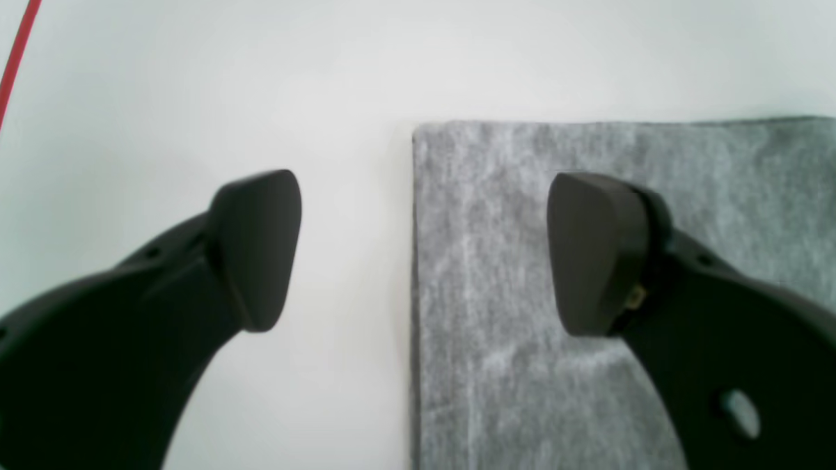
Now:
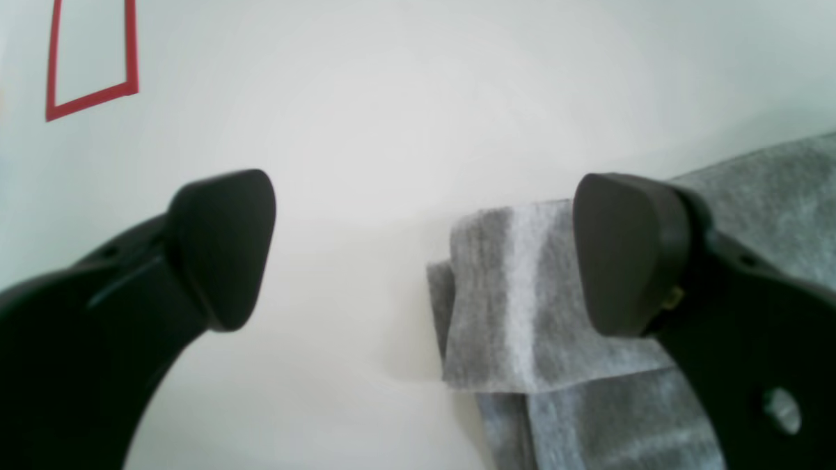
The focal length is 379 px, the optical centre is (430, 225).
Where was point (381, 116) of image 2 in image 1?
[331, 328]
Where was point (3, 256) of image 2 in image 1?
out of view
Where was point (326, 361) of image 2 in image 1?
out of view
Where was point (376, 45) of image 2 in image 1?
[353, 220]
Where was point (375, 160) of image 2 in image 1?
[305, 391]
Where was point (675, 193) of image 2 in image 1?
on the gripper
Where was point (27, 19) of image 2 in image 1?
out of view
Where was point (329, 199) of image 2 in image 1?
[221, 428]
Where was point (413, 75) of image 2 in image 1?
[392, 284]
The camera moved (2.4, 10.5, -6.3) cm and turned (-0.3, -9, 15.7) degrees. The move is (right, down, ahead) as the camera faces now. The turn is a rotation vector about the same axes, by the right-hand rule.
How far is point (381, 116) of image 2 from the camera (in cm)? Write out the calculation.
In image 1: (331, 328)
Lens distortion: small
Corrected for the turn = (331, 328) rotated by (0.3, 9, -15.7) degrees = (422, 338)
Shift in y = 338 - 116 = 222 px
Pixels from centre = 338 - 225 = 113 px
Depth = (focal length × move down - pixels from centre × move ahead) / shift = (379 × 10.5 - 113 × (-6.3)) / 222 = (3979.5 - (-711.9)) / 222 = 4691.4 / 222 = 21.1 cm
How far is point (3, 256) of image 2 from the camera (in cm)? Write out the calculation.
In image 1: out of view, so can't triangulate
Depth by eye ≈ 25.7 cm
